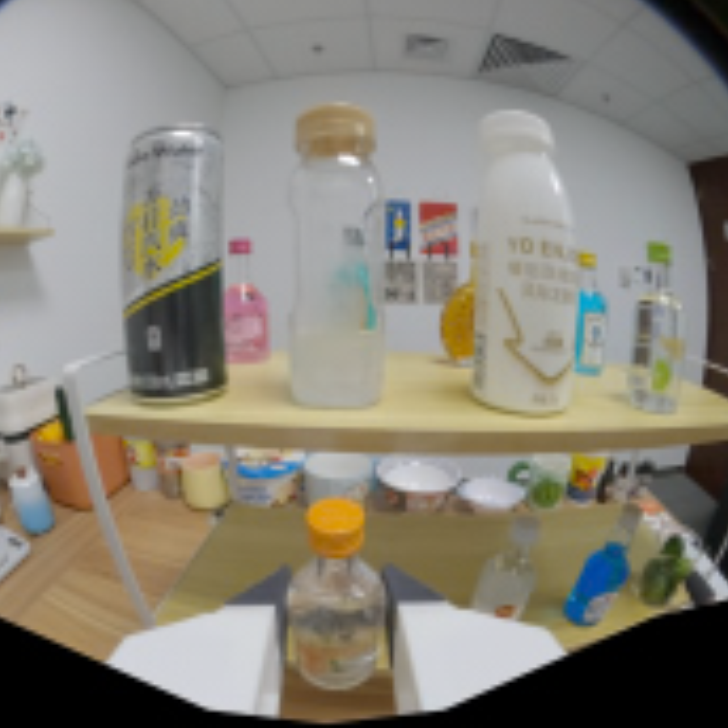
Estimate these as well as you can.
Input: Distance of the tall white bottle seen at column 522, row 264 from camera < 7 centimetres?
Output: no
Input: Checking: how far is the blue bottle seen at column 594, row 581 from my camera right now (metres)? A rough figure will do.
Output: Its depth is about 0.18 metres.
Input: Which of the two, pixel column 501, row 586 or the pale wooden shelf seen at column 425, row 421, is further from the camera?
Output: Pixel column 501, row 586, I'd say.
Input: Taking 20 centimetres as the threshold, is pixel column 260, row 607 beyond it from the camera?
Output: no
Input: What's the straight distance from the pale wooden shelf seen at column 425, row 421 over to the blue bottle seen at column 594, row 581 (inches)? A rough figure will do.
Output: Estimated: 7 inches.
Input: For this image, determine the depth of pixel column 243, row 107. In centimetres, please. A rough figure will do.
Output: It's about 177 centimetres away.
